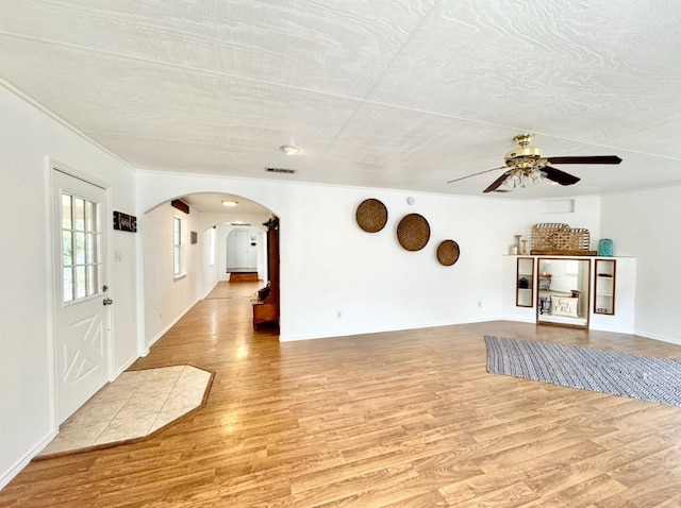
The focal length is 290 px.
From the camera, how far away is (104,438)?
2133 mm

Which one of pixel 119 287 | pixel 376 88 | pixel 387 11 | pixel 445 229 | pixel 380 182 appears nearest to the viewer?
pixel 387 11

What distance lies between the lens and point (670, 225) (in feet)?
14.4

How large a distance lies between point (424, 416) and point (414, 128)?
2440 mm

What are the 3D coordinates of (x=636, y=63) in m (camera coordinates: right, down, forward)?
(1.56, -1.00, 1.50)

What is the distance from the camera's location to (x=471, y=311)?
5.61 m

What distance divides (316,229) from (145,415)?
9.98 ft

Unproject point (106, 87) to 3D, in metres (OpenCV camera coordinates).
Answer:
(-1.45, -1.04, 1.78)

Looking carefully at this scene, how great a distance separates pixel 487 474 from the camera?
6.00ft

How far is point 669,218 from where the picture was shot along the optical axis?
441cm

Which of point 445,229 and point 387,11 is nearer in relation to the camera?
point 387,11

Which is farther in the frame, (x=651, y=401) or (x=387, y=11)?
(x=651, y=401)

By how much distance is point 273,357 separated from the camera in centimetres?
376

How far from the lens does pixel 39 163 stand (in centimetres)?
203

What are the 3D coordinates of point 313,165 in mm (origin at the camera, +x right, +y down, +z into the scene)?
(-332, -1089, 3500)

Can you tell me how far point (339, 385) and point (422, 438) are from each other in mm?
1060

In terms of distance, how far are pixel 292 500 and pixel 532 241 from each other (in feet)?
19.8

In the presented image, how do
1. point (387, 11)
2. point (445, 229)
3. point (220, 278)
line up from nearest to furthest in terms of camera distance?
point (387, 11) < point (445, 229) < point (220, 278)

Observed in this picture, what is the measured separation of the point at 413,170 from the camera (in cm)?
369

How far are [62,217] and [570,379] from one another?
5091mm

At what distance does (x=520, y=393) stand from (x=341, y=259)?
9.46ft

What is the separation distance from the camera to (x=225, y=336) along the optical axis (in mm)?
4660

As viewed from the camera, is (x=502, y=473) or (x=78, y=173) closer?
(x=502, y=473)
